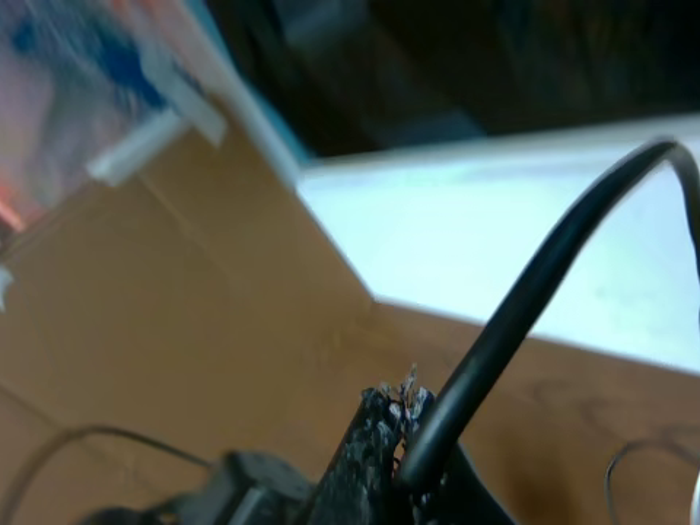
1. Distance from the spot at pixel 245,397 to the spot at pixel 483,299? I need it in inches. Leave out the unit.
22.0
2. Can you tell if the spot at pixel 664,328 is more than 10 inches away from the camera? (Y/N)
Y
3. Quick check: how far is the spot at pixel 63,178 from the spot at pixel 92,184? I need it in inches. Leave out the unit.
1.7
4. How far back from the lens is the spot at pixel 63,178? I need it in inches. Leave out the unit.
33.6
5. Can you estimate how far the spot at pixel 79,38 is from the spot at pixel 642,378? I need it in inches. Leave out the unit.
42.0
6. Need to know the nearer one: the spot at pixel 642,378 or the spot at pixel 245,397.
spot at pixel 642,378
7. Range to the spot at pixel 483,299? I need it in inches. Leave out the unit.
34.3
